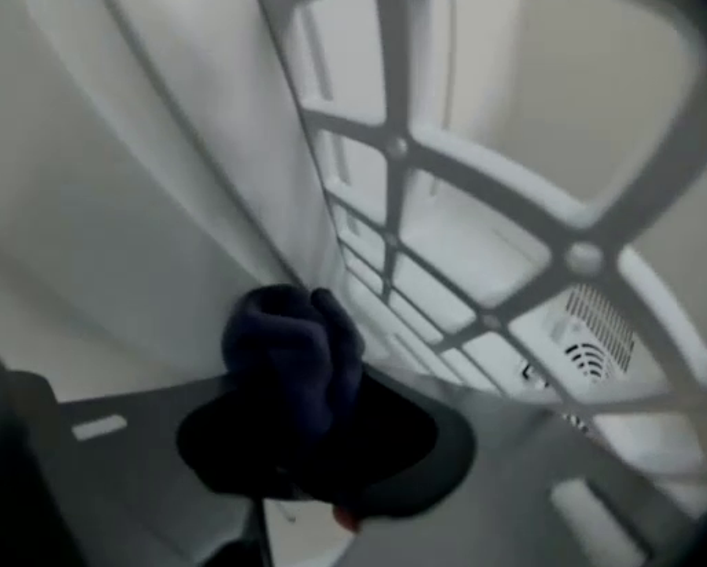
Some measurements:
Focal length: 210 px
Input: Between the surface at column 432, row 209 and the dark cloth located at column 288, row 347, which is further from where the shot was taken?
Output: My answer is the surface at column 432, row 209.
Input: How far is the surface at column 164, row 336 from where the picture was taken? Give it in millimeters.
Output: Roughly 62 mm.
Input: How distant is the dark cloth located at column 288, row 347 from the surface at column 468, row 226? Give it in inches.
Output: Roughly 5.9 in.
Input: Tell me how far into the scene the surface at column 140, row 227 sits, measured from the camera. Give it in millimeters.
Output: It's about 36 mm away.
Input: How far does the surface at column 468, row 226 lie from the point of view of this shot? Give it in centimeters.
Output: I'd estimate 14.8 cm.
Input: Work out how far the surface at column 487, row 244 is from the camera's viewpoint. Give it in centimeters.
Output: Roughly 14.2 cm.
